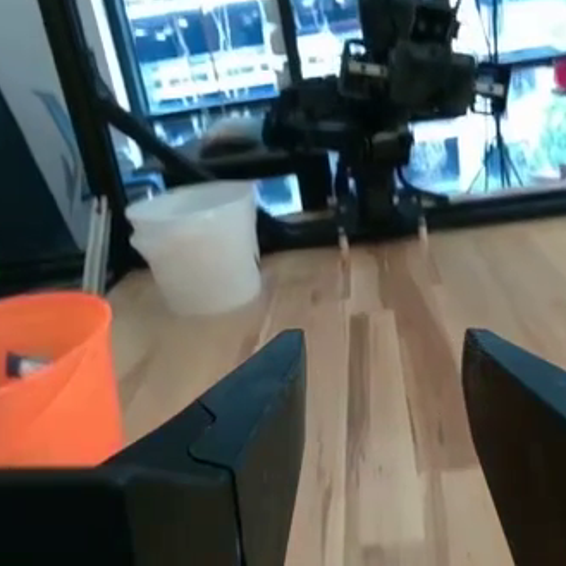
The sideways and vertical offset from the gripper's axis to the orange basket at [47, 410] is 162 mm to the left and 120 mm down.
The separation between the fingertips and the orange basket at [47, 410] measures 248 mm.
